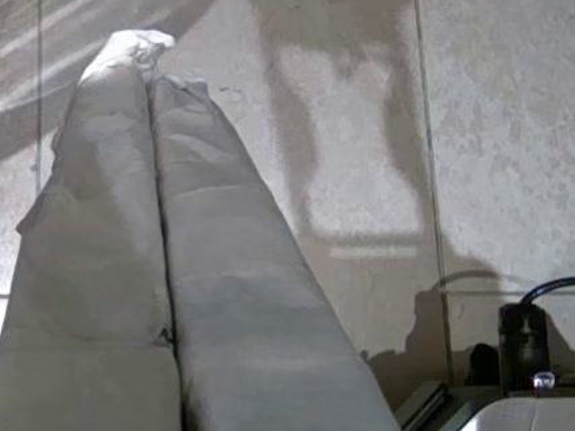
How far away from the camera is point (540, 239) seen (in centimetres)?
80.3

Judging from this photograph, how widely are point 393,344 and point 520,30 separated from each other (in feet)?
0.99

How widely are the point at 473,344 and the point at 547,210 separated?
0.13 m

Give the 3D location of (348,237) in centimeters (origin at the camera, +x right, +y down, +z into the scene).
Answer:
(4.6, 1.7, 76.0)

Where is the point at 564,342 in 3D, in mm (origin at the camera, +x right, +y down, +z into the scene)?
(217, 101, 795)

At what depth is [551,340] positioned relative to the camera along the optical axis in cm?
79.2

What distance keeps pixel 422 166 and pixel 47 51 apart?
13.11 inches

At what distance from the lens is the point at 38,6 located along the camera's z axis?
71.6 centimetres

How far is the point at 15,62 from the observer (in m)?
0.70

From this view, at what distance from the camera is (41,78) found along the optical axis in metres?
0.71

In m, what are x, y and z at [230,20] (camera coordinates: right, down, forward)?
(-0.049, -0.170, 0.760)

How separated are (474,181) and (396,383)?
0.18 meters

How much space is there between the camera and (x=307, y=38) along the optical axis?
776 millimetres

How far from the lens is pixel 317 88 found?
2.532 feet

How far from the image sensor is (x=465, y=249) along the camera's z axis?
784 millimetres

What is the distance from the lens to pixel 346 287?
2.479ft
